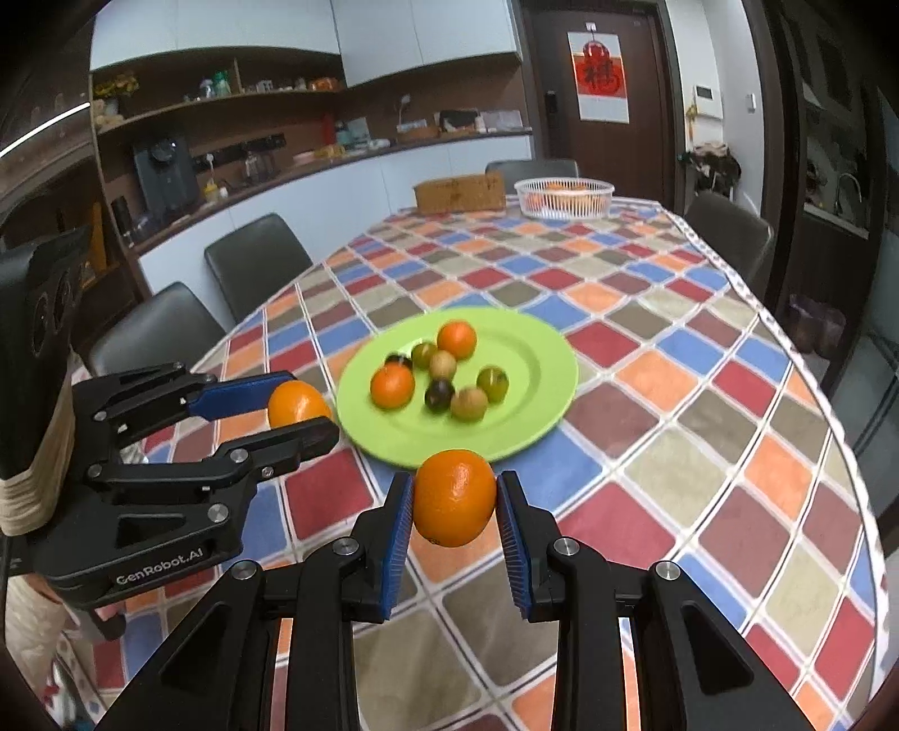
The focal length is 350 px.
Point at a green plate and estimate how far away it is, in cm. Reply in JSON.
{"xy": [535, 356], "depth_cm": 32.1}
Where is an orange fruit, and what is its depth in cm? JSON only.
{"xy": [454, 491], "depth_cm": 10.9}
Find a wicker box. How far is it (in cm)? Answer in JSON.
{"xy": [457, 194], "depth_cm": 86.7}
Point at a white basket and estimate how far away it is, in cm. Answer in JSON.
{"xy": [557, 199], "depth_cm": 72.0}
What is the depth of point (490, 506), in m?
0.113
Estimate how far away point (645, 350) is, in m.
0.324
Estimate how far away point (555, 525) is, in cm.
9.2
